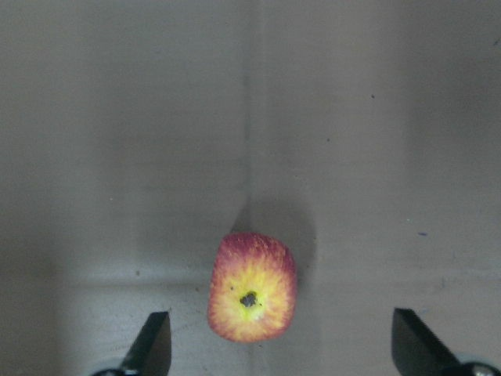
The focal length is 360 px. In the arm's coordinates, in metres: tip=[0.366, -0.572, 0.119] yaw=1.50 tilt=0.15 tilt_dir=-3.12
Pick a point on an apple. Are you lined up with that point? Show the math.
Apple: at (253, 282)
Where the gripper would land: (274, 292)
Gap right in the picture ≈ -0.012 m
Gap up in the picture ≈ 0.006 m
Picture right, in the arm's axes = (cos(yaw), sin(yaw)) = (cos(1.50), sin(1.50)) = (0.071, 0.997)
Picture up, in the arm's axes = (-sin(yaw), cos(yaw)) = (-0.997, 0.071)
Move = gap right × picture right + gap up × picture up = -0.012 × (0.071, 0.997) + 0.006 × (-0.997, 0.071) = (-0.007, -0.012) m
Target = tip + move = (0.366, -0.572) + (-0.007, -0.012) = (0.359, -0.584) m
Distance to move = √((-0.007)² + (-0.012)²) = 0.014 m
Lined up (within 0.02 m)? 0.014 < 0.02, so yes
